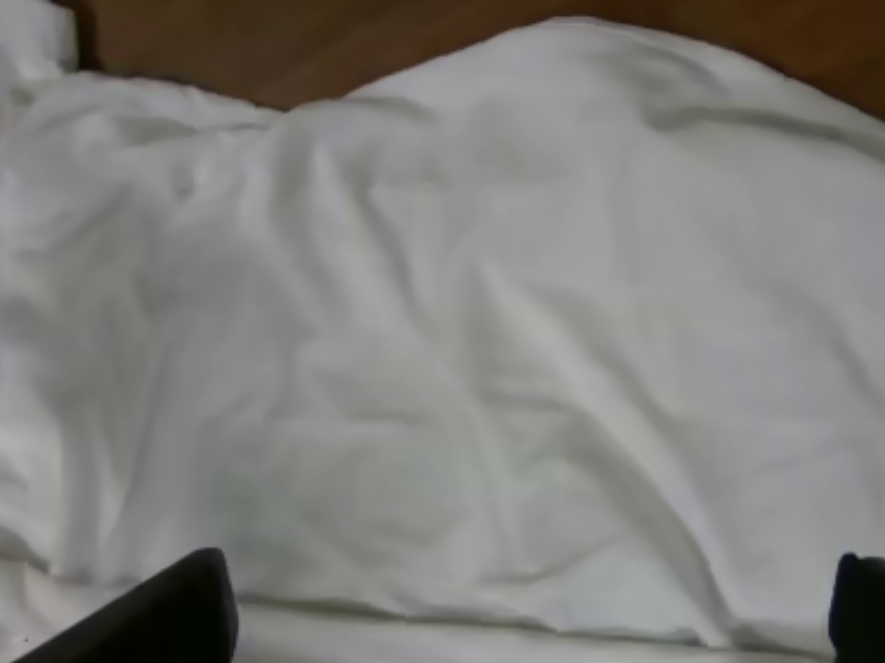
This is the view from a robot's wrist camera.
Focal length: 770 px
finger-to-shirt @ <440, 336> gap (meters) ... 0.23
